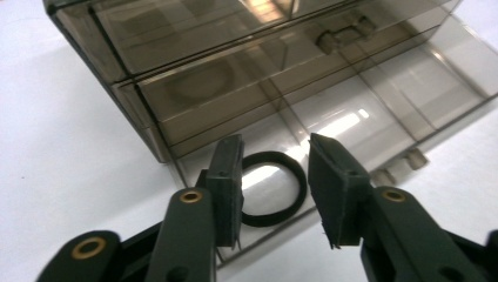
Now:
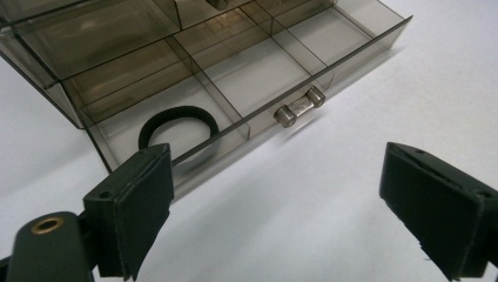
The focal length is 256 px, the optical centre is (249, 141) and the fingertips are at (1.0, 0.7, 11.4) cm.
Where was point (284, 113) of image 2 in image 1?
[383, 175]
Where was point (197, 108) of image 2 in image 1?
[285, 155]
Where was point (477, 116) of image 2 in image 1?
out of view
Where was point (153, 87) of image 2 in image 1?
[237, 125]
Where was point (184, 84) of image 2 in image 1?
[267, 122]
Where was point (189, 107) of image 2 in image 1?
[276, 153]
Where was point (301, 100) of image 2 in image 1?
[400, 161]
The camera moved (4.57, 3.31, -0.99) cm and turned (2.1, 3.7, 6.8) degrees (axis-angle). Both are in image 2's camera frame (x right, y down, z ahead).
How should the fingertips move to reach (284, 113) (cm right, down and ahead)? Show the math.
In image 1: (383, 175)
Lens distortion: small
Corrected for the turn = (383, 175) rotated by (-2.1, -3.7, -6.8) degrees = (367, 169)
Disparity in x = 367 − 284 = 83 px
Pixels from centre = 367 − 249 = 118 px
Depth = (focal length × move right − pixels from centre × move ahead) ÷ disparity = (256 × 4.57 − 118 × (-0.99)) ÷ 83 = (1169.92 − (-116.82)) ÷ 83 = 1286.74 ÷ 83 = 15.5 cm
Right of the camera = (x − centre x) × depth ÷ focal length = (284 − 249) × 15.5 ÷ 256 = 2.1 cm
Down from the camera = (y − centre y) × depth ÷ focal length = (113 − 141) × 15.5 ÷ 256 = -1.7 cm
Offset = (right, down, depth) − fingertips = (2.1, -1.7, 15.5) − (1.0, 0.7, 11.4) = (1.1, -2.4, 4.1) cm
Between the fingers? no
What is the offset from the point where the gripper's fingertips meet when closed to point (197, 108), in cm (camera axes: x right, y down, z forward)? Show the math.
In image 1: (285, 155)
Lens distortion: small
Corrected for the turn = (285, 155) rotated by (-2.1, -3.7, -6.8) degrees = (270, 161)
Disparity in x = 270 − 197 = 73 px
Pixels from centre = 270 − 249 = 21 px
Depth = (focal length × move right − pixels from centre × move ahead) ÷ disparity = (256 × 4.57 − 21 × (-0.99)) ÷ 73 = (1169.92 − (-20.79)) ÷ 73 = 1190.71 ÷ 73 = 16.3 cm
Right of the camera = (x − centre x) × depth ÷ focal length = (197 − 249) × 16.3 ÷ 256 = -3.3 cm
Down from the camera = (y − centre y) × depth ÷ focal length = (108 − 141) × 16.3 ÷ 256 = -2.1 cm
Offset = (right, down, depth) − fingertips = (-3.3, -2.1, 16.3) − (1.0, 0.7, 11.4) = (-4.3, -2.8, 4.9) cm
Between the fingers? no
